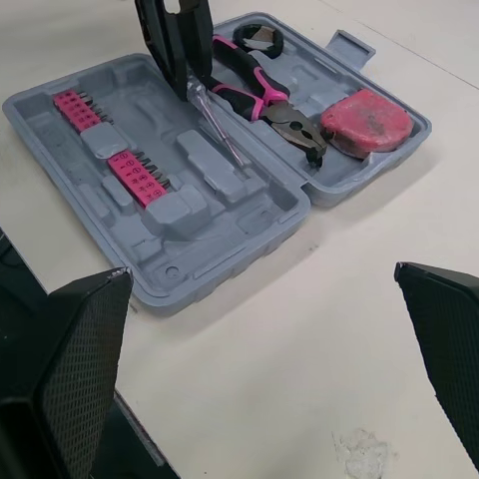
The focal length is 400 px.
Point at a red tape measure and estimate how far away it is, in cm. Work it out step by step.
Position in the image: (366, 122)
Endpoints: (332, 145), (399, 106)
Size in the image = sqrt((399 - 332)**2 + (145 - 106)**2) = 78 px
Actual size ~ 6.1 cm
Distance from the camera = focal length * actual size / size in the image = 400 * 6.1 / 78 = 31.3 cm
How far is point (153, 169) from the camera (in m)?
0.259
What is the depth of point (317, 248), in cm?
24.6
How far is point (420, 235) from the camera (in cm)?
25.7
